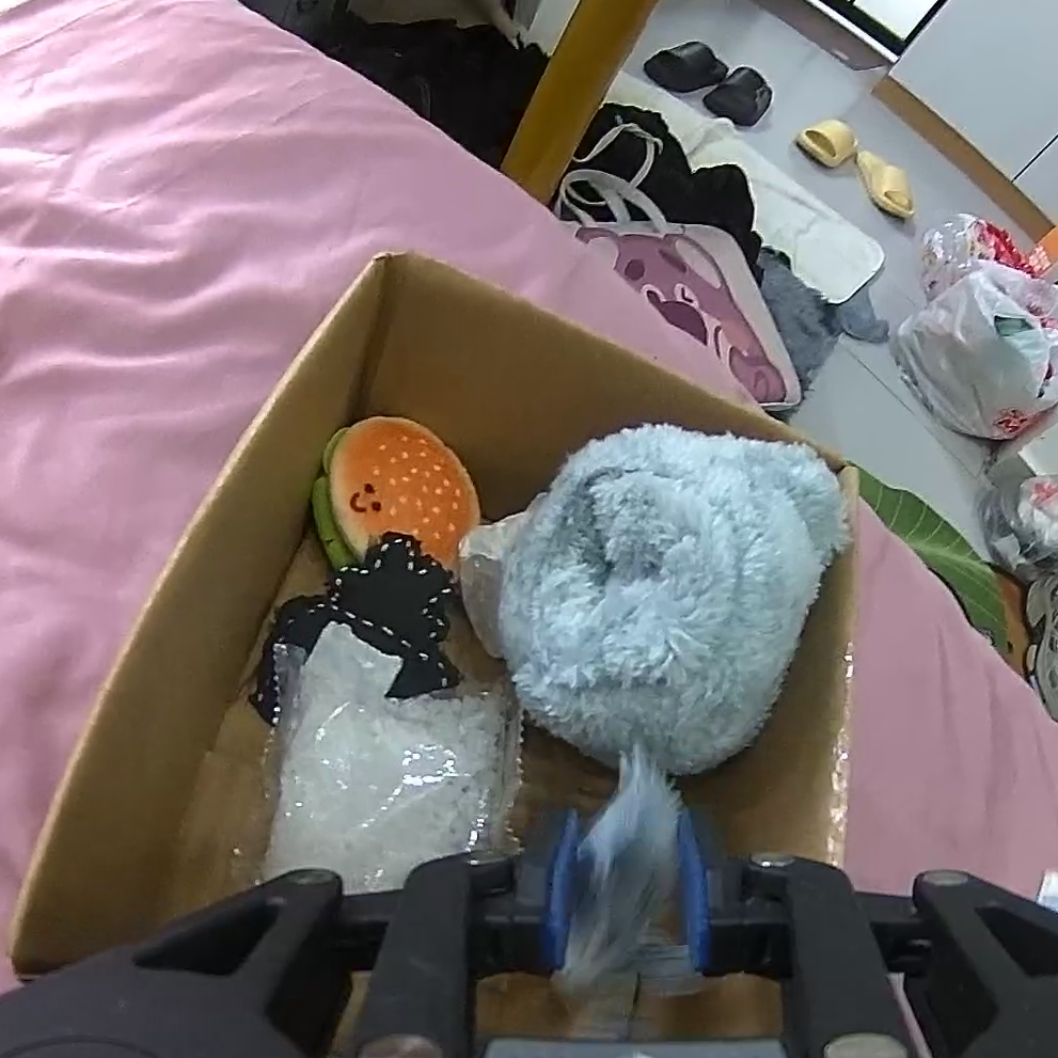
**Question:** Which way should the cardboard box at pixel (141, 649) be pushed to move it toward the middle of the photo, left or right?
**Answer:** Right.

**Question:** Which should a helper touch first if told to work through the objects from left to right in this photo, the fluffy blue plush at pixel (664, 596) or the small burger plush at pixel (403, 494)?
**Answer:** The small burger plush.

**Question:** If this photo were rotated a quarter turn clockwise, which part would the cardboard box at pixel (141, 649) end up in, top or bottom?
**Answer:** Top.

